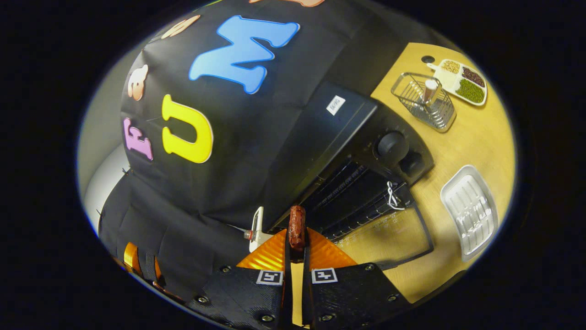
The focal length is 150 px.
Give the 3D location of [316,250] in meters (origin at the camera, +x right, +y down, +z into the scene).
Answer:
(0.017, 0.069, 0.091)

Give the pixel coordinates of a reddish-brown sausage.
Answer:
(296, 227)

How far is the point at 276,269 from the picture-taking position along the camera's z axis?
6.7cm

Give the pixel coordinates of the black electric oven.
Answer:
(361, 151)

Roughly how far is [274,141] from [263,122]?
0.09 metres

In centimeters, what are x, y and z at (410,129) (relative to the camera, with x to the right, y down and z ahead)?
(13.8, -5.1, 12.5)

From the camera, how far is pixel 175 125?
0.42 m

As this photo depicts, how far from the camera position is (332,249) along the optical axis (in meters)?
0.09

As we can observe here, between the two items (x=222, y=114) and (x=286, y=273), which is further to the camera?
(x=222, y=114)

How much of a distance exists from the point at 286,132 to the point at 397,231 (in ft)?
1.43

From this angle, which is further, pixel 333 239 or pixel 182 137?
pixel 182 137

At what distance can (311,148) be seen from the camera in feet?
0.70

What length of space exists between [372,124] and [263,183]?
565 millimetres

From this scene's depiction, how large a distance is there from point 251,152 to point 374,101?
0.48 m

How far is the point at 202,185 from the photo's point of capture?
1.956ft

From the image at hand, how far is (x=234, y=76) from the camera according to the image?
33.1 cm

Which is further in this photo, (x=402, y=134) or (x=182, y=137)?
(x=182, y=137)

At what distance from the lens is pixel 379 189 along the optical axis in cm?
22.8

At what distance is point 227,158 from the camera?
543mm
